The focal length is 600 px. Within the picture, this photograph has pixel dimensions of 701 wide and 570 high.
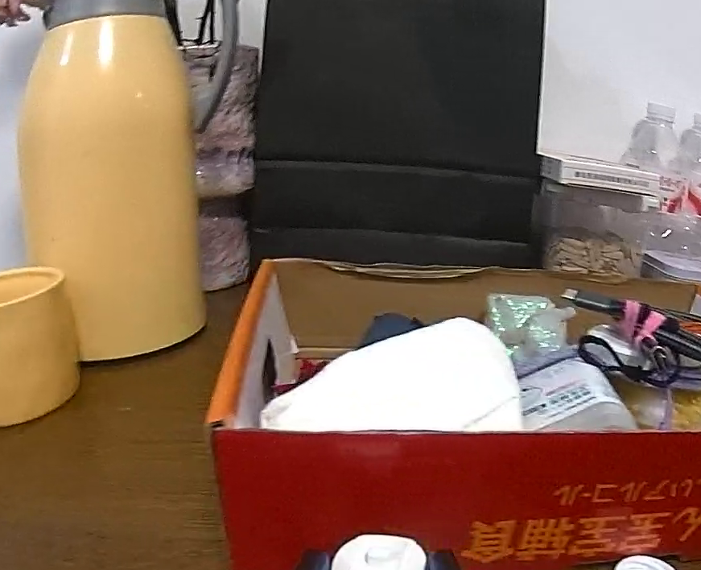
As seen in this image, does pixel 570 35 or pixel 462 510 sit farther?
pixel 570 35

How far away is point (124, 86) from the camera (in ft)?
1.235

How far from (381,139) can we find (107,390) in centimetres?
31.9

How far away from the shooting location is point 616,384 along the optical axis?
0.284 meters

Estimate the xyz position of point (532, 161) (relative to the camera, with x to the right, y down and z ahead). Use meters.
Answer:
(0.162, -0.118, 0.521)

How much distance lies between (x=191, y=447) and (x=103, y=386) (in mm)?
112

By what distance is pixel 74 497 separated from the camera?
0.254m

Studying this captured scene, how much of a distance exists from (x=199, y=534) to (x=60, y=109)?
0.297 metres

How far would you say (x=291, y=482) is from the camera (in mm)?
185

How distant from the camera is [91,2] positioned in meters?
0.368

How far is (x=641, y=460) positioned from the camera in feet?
0.618

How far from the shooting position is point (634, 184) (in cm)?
48.1

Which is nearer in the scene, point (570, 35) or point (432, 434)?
point (432, 434)

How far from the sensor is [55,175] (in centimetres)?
37.4

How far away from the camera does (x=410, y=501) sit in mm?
189

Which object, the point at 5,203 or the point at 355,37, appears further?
the point at 5,203

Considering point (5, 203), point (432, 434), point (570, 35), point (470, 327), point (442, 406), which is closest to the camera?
point (432, 434)

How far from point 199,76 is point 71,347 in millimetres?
275

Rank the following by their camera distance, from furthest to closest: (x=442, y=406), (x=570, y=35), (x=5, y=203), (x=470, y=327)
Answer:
(x=5, y=203)
(x=570, y=35)
(x=470, y=327)
(x=442, y=406)

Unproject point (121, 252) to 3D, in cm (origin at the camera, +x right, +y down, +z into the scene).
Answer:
(-15.8, -2.8, 39.6)

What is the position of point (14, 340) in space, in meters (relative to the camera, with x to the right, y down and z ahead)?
(-0.197, 0.022, 0.312)

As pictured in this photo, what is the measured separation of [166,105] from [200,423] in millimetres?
224

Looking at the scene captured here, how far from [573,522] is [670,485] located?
0.042 meters
